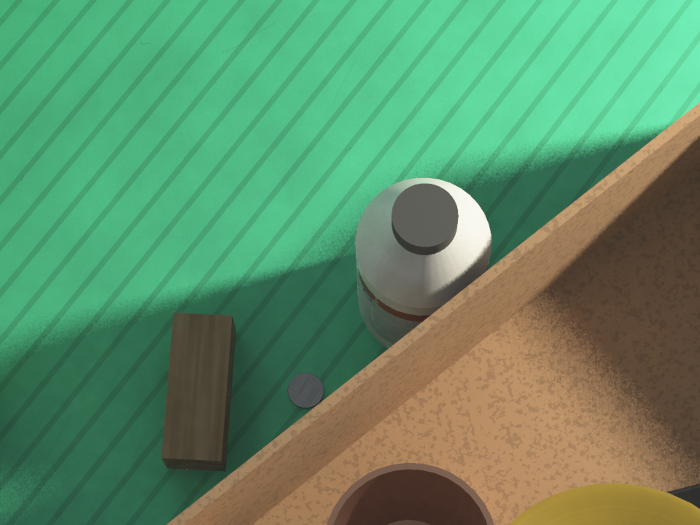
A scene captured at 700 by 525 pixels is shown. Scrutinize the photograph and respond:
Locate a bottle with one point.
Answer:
(417, 254)

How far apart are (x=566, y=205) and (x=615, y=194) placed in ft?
0.329

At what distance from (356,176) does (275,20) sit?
0.322ft

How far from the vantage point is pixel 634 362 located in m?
1.045

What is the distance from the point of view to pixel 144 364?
1.053m

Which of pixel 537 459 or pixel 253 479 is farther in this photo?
pixel 537 459

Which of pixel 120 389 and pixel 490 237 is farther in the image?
pixel 120 389

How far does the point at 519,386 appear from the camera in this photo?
1.043 metres

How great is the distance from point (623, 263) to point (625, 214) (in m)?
0.035

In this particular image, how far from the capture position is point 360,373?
926 mm

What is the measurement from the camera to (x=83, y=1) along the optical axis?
43.65 inches

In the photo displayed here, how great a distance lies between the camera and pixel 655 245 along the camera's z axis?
3.485ft

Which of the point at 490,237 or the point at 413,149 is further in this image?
the point at 413,149

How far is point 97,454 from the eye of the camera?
1.040m

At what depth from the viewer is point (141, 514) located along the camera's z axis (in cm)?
103.1

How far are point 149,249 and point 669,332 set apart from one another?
270 mm

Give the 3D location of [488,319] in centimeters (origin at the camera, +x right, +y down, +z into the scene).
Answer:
(6.8, 2.8, 101.1)

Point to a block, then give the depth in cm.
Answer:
(199, 391), 102.0 cm

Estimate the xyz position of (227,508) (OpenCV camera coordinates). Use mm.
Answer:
(-56, 113, 947)
